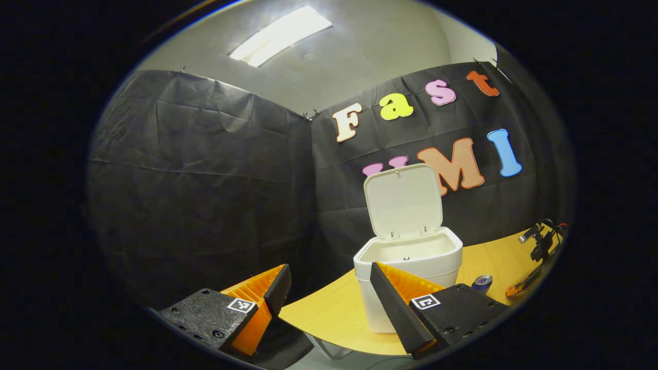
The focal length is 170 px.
Ranking the surface at (250,197) and the surface at (199,146) by distance from the camera, which comes out farther?
(1) the surface at (199,146)
(2) the surface at (250,197)
2
Which is nearer to the camera, would you say: the surface at (259,149) or the surface at (362,99)?
(1) the surface at (362,99)
(2) the surface at (259,149)
2
quick check: the surface at (438,171) or the surface at (275,151) closer to cam?
(1) the surface at (275,151)
(2) the surface at (438,171)
2
Could you estimate how far the surface at (309,172) is from the camera?
(1) 233.2 cm
(2) 62.8 cm
(3) 121.0 cm
3
Compute the norm of the vector from the surface at (259,149) to the surface at (438,171).
(1) 204.4 cm
(2) 99.4 cm
2
how far is it the surface at (309,172) to the surface at (250,197)
(1) 56.5 cm
(2) 33.3 cm
1
How much is the distance from the surface at (275,151) to the surface at (199,146)?
(1) 47.4 cm
(2) 81.8 cm
1
